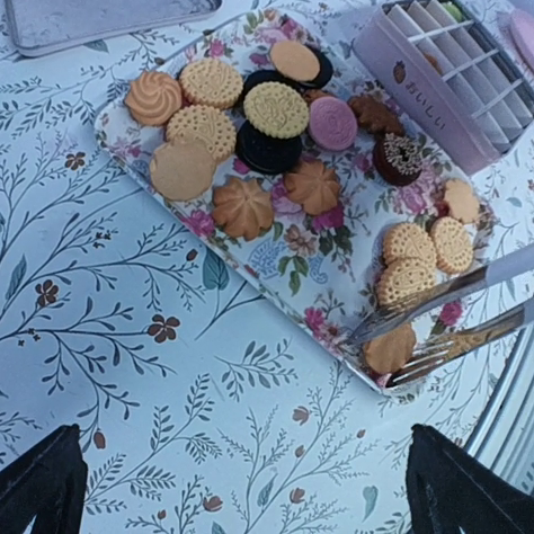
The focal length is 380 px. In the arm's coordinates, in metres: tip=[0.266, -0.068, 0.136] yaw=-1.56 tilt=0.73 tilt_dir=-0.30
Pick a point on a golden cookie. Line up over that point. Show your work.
Golden cookie: pixel (206, 123)
Going straight down, the gripper lands at: (188, 397)
Error right in the image ≈ 0.005 m
Error up in the image ≈ 0.178 m
Image right, in the arm's axes = (cos(yaw), sin(yaw)) = (cos(-1.56), sin(-1.56)) = (0.011, -1.000)
Image up, in the arm's axes = (-sin(yaw), cos(yaw)) = (1.000, 0.011)
Move = error right * image right + error up * image up = 0.005 * (0.011, -1.000) + 0.178 * (1.000, 0.011) = (0.178, -0.003) m
Goal = tip + move = (0.266, -0.068) + (0.178, -0.003) = (0.444, -0.071) m
Distance to move = sqrt(0.178^2 + (-0.003)^2) = 0.178 m
Lined up to begin with (within 0.02 m)? 0.178 >= 0.02, so no
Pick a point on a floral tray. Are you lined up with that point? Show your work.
Floral tray: pixel (317, 264)
Going straight down, the gripper lands at: (188, 397)
Error right in the image ≈ 0.085 m
Error up in the image ≈ 0.087 m
Image right, in the arm's axes = (cos(yaw), sin(yaw)) = (cos(-1.56), sin(-1.56)) = (0.011, -1.000)
Image up, in the arm's axes = (-sin(yaw), cos(yaw)) = (1.000, 0.011)
Move = error right * image right + error up * image up = 0.085 * (0.011, -1.000) + 0.087 * (1.000, 0.011) = (0.088, -0.084) m
Goal = tip + move = (0.266, -0.068) + (0.088, -0.084) = (0.354, -0.152) m
Distance to move = sqrt(0.088^2 + (-0.084)^2) = 0.122 m
Lined up (within 0.02 m)? 0.122 >= 0.02, so no
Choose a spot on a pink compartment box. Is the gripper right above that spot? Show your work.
Pink compartment box: pixel (474, 103)
Going straight down, the gripper lands at: (188, 397)
Error right in the image ≈ 0.248 m
Error up in the image ≈ 0.240 m
Image right, in the arm's axes = (cos(yaw), sin(yaw)) = (cos(-1.56), sin(-1.56)) = (0.011, -1.000)
Image up, in the arm's axes = (-sin(yaw), cos(yaw)) = (1.000, 0.011)
Move = error right * image right + error up * image up = 0.248 * (0.011, -1.000) + 0.240 * (1.000, 0.011) = (0.243, -0.245) m
Goal = tip + move = (0.266, -0.068) + (0.243, -0.245) = (0.509, -0.313) m
Distance to move = sqrt(0.243^2 + (-0.245)^2) = 0.345 m
Lined up (within 0.02 m)? 0.345 >= 0.02, so no
